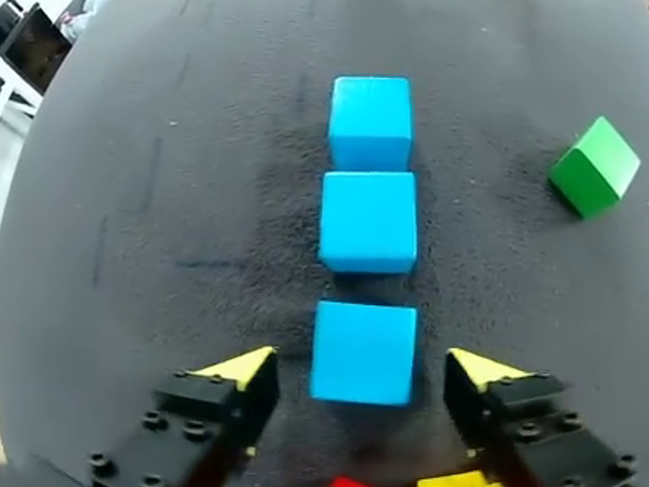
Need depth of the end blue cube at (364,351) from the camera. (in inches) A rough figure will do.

4 inches

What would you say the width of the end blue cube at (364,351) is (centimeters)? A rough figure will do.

3 centimeters

